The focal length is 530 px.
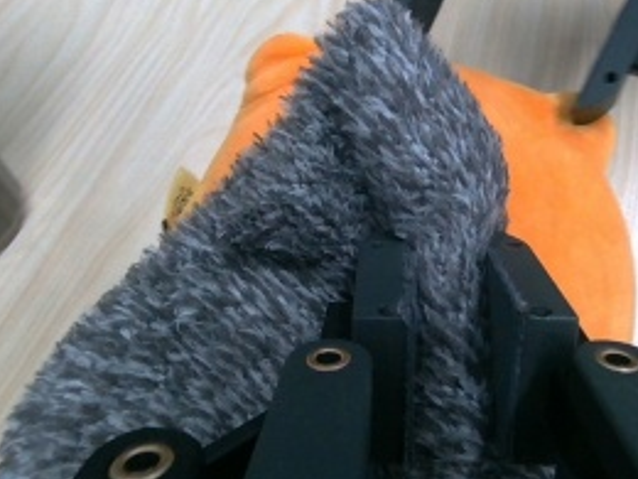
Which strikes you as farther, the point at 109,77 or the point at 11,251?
the point at 109,77

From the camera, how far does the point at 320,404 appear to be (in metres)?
0.06

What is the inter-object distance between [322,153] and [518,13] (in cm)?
24.7

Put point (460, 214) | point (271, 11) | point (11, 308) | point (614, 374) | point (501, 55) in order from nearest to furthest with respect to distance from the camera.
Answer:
point (614, 374)
point (460, 214)
point (11, 308)
point (501, 55)
point (271, 11)

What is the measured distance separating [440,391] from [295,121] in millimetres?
52

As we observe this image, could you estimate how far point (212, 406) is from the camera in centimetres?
8.8

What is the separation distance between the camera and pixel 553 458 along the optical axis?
7.2 cm

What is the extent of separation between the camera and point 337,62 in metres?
0.09

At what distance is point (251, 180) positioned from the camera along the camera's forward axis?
94mm

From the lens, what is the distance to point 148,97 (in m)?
0.28

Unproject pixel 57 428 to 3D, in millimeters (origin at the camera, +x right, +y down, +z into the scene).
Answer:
(-42, 31, 93)

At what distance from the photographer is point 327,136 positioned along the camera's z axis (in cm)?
9.3

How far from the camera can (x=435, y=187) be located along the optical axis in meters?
0.09

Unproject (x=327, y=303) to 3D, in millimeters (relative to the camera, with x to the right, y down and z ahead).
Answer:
(2, 11, 89)

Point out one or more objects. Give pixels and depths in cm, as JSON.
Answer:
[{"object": "fuzzy grey fleece cloth", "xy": [278, 300], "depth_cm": 9.0}]

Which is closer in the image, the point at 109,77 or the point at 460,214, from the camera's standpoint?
the point at 460,214
